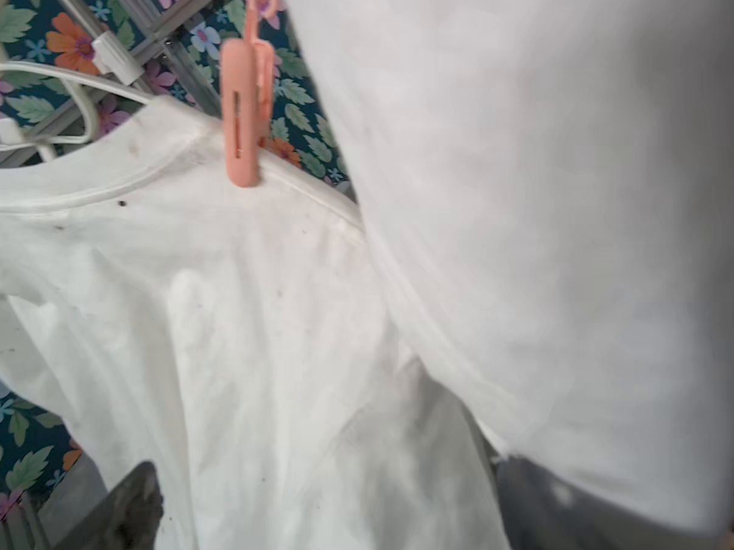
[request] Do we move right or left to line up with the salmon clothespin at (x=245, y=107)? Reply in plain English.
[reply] Left.
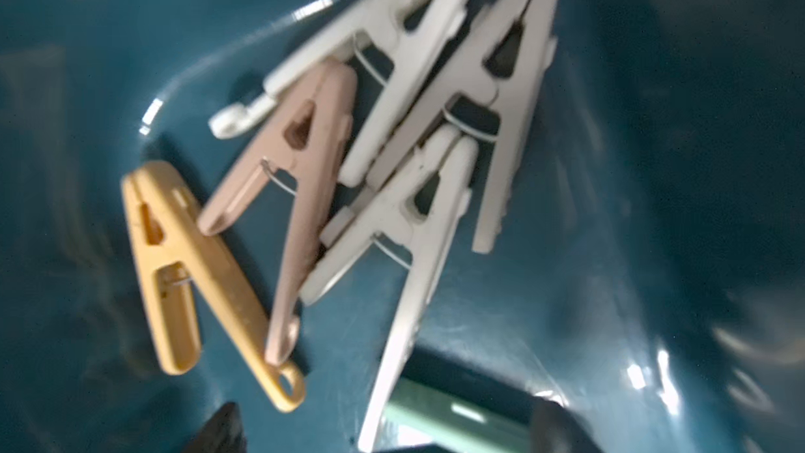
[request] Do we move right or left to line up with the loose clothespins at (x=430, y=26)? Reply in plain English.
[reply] Right.
